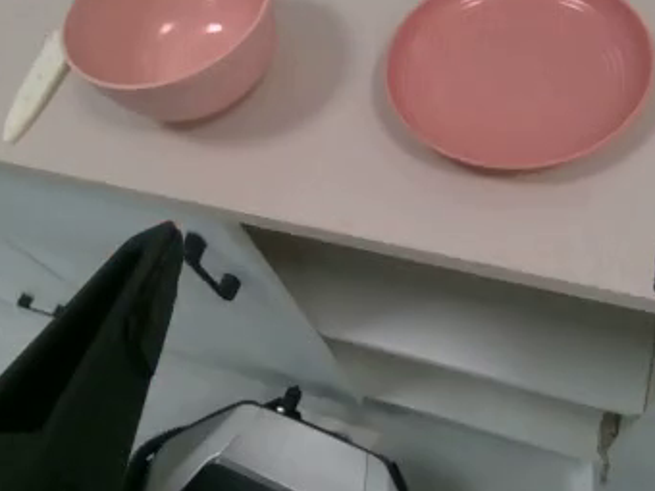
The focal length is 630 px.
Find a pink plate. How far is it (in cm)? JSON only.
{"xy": [523, 47], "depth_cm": 43.4}
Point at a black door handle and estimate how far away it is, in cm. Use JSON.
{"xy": [226, 285], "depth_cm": 58.3}
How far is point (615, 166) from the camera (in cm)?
38.1
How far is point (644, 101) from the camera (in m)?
0.372
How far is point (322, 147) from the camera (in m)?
0.427
